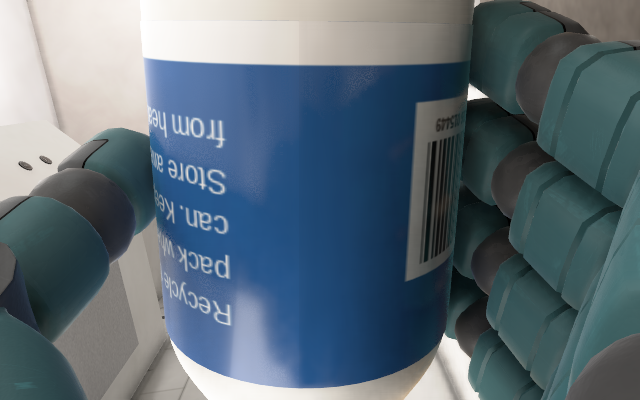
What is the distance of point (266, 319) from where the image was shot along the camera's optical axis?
13.3 cm

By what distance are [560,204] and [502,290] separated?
0.04 meters

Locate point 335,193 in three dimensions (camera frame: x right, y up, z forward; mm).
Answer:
(3, 1, 123)

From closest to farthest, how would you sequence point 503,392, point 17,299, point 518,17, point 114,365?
point 17,299, point 518,17, point 503,392, point 114,365

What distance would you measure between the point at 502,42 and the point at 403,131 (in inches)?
1.34

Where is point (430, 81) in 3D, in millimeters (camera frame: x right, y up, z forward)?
(25, 27, 125)

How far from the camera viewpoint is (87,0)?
3282mm

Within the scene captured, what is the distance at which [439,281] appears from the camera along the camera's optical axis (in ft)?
0.49

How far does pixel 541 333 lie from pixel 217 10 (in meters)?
0.11

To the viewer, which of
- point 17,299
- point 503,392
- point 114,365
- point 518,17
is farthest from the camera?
point 114,365

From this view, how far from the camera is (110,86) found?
3.39 meters

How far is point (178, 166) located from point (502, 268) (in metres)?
0.09

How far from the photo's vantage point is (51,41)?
3.33 m

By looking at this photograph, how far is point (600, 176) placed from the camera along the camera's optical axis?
0.11 metres

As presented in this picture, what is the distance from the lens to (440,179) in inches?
5.40

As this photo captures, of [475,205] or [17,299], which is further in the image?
[475,205]

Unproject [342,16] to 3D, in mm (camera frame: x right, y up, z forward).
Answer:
(5, 38, 112)

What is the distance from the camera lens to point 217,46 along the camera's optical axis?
11.7 centimetres

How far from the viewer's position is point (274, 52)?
0.11m

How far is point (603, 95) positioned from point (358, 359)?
8.2cm

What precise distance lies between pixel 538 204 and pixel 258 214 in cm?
6.5

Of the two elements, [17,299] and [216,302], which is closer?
[17,299]
